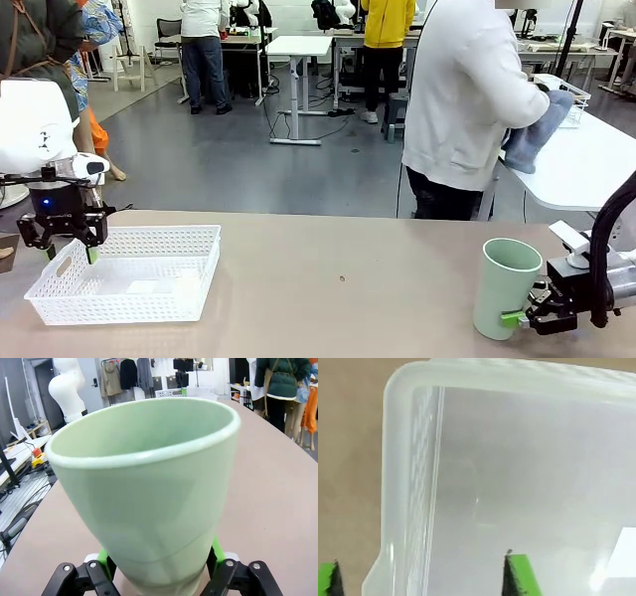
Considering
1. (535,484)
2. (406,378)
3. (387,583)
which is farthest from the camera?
(535,484)

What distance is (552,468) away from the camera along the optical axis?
193 mm

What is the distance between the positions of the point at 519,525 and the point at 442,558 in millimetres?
44

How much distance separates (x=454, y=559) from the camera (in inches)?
8.39

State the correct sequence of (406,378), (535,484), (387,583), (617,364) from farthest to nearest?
1. (535,484)
2. (617,364)
3. (387,583)
4. (406,378)

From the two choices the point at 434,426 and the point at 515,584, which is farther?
the point at 434,426

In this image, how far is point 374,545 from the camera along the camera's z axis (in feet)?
0.674

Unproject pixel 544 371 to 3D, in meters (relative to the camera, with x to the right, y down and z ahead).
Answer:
(0.018, -0.027, 0.103)

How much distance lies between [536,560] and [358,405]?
12.4cm

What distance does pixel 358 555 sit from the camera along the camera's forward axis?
0.208m

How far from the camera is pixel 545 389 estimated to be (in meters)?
0.104

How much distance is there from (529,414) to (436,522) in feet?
0.230

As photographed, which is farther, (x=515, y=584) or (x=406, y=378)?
(x=515, y=584)

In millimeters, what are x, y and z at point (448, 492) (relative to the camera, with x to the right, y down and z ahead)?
(-13, 7, 194)

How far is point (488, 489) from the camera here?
0.195 meters

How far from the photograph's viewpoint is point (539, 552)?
0.215 m

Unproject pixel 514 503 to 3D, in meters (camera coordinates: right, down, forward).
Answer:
(0.018, 0.013, 0.200)

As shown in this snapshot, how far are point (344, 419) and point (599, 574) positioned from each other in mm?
164

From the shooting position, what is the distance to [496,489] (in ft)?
0.642

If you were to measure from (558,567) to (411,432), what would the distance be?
0.474ft

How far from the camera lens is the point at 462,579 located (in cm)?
22.0

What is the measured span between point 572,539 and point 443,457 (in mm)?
84

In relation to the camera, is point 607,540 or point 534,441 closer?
point 534,441
